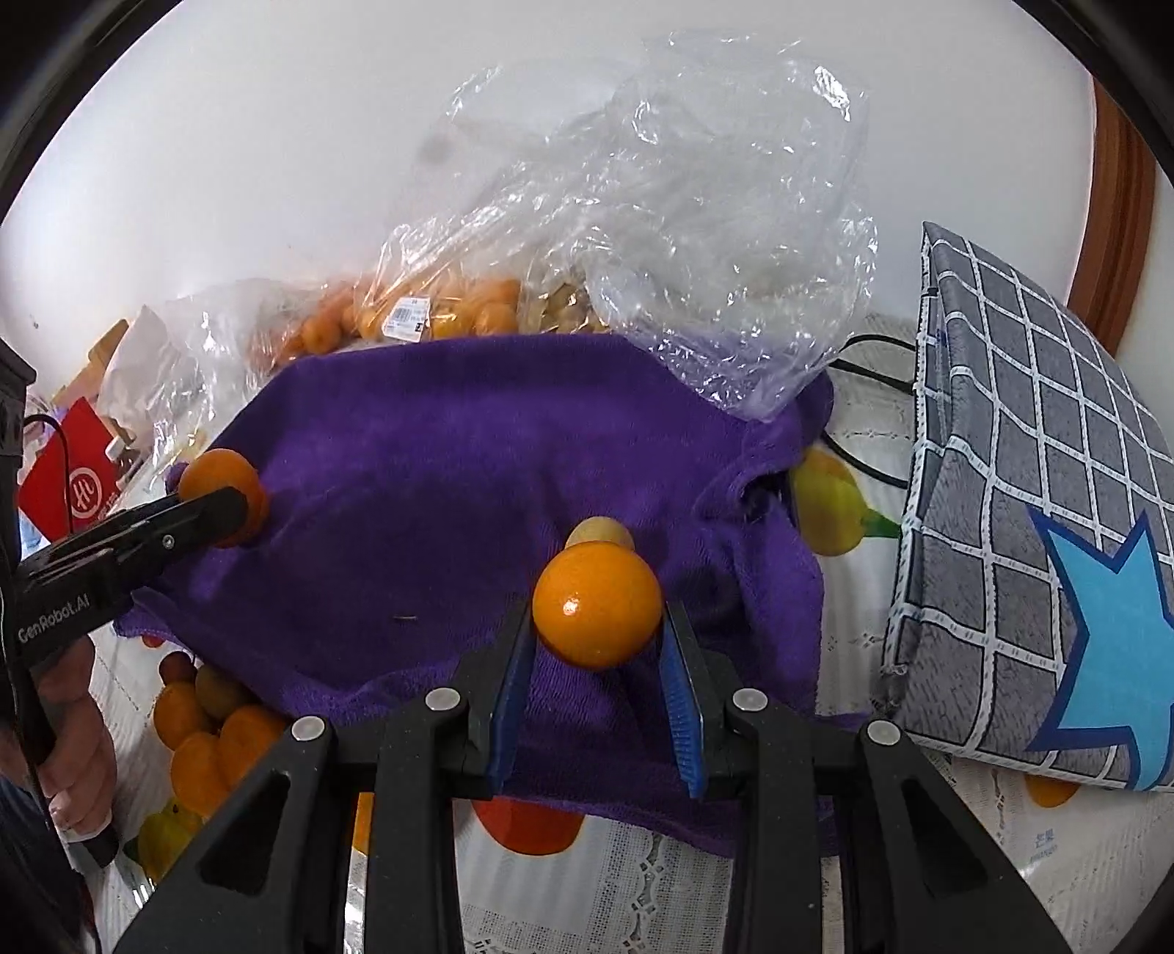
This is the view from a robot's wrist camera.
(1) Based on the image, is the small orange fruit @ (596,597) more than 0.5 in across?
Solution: Yes
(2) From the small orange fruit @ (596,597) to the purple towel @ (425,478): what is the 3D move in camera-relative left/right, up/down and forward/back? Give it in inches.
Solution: left 3.3 / up 1.3 / forward 4.3
